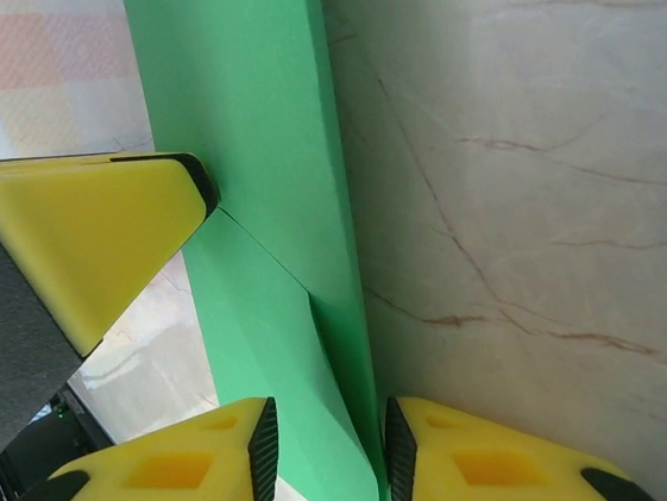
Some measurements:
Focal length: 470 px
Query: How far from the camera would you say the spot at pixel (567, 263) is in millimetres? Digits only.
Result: 63
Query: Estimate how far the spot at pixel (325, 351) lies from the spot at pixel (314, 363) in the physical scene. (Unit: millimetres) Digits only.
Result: 7
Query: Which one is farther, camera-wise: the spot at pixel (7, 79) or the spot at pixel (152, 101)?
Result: spot at pixel (7, 79)
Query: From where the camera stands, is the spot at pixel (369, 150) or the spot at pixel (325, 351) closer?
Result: spot at pixel (369, 150)
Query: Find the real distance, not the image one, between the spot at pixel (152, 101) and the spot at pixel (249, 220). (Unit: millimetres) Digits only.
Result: 49
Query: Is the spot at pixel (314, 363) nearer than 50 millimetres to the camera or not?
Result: no
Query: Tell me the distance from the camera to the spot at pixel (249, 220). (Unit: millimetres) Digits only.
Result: 109
